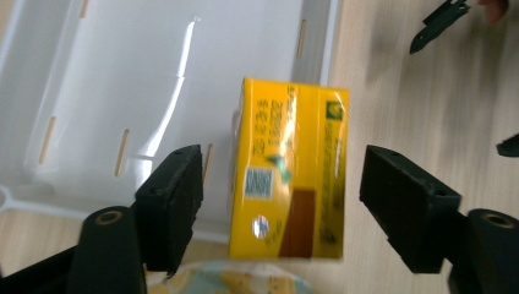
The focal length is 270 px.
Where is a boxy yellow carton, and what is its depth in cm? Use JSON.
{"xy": [287, 224], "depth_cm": 9.1}
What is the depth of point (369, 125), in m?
0.214
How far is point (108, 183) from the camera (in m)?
0.196
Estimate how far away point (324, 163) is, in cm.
9.5
